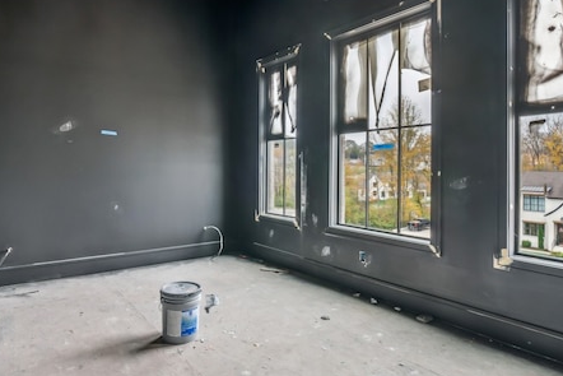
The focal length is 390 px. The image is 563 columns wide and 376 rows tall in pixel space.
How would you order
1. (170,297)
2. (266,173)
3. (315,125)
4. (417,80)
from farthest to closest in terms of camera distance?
(266,173) → (315,125) → (417,80) → (170,297)

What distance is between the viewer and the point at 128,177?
14.9ft

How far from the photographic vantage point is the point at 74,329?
2861 millimetres

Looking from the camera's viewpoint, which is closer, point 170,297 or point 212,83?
point 170,297

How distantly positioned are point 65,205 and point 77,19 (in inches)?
81.4

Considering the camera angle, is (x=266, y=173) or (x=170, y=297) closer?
(x=170, y=297)

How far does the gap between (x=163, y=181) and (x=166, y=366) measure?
2.83m

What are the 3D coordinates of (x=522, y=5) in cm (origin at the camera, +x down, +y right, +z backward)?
(-124, 163, -269)

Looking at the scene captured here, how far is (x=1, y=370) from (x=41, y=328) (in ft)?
2.04

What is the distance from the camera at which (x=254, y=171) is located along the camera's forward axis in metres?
5.13

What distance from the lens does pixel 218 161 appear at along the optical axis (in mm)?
5297

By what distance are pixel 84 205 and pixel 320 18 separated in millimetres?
3316

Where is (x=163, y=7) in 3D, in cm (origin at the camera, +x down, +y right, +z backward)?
(-228, -149, -472)

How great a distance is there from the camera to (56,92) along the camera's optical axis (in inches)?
158

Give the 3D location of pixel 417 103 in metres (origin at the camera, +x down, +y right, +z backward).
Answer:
(-0.73, 1.16, -3.38)

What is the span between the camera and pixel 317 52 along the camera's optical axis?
164 inches

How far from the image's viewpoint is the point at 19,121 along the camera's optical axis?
3824 millimetres

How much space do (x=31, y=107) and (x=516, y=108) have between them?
14.4 ft

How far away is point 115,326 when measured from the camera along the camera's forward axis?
2.92m

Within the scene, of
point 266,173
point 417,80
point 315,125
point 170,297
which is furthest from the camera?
point 266,173

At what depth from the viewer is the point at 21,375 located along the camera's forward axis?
221 cm

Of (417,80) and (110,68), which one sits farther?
(110,68)

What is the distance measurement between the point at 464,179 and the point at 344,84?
5.26ft
